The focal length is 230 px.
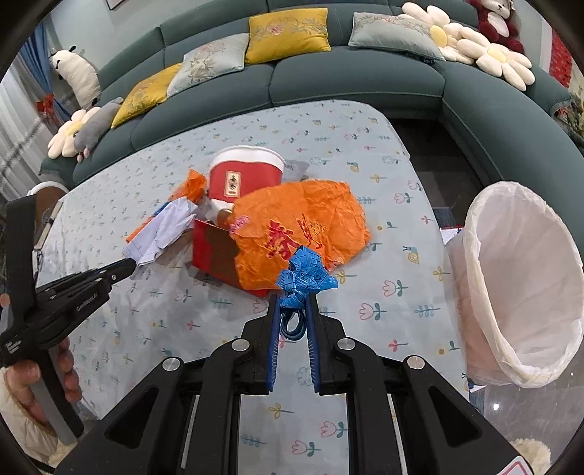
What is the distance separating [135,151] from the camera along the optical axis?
836 millimetres

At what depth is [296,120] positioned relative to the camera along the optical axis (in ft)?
1.178

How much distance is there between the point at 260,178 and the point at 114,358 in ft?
0.949

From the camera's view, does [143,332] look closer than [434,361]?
No

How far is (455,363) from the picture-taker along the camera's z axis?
0.452 ft

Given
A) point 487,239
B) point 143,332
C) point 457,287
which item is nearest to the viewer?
point 457,287

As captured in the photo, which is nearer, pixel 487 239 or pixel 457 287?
pixel 457 287

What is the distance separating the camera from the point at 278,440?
137 mm

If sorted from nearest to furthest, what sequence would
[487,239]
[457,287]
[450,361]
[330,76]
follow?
[450,361] → [457,287] → [487,239] → [330,76]

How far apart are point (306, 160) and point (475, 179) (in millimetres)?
926

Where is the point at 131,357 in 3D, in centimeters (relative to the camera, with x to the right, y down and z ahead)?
(-19.2, 13.2, 19.3)

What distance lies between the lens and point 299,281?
124 mm

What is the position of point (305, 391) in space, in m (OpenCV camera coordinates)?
(0.010, 0.119, 0.158)

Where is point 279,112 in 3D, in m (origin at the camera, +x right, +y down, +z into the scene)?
(-0.028, -0.261, 0.390)

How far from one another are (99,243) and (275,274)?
38.4cm

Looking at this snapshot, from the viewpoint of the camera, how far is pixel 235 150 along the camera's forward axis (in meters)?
0.223

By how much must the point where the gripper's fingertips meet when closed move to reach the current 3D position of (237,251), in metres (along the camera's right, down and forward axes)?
(-0.048, -0.032, 0.060)

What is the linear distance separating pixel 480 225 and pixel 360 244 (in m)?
0.137

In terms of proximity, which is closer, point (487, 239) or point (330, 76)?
point (487, 239)

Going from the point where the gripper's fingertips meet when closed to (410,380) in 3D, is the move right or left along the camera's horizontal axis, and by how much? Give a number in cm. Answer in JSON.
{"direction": "right", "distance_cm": 3.7}

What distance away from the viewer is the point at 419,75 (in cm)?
57.5

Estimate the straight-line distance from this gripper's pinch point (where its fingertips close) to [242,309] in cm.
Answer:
9.4

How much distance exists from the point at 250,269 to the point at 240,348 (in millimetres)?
94

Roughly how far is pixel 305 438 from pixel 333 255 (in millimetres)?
167

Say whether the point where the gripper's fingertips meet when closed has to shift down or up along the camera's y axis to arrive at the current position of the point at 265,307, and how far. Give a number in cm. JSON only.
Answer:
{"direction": "down", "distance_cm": 2.1}

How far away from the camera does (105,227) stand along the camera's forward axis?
331 millimetres

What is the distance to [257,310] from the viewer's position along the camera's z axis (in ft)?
0.667
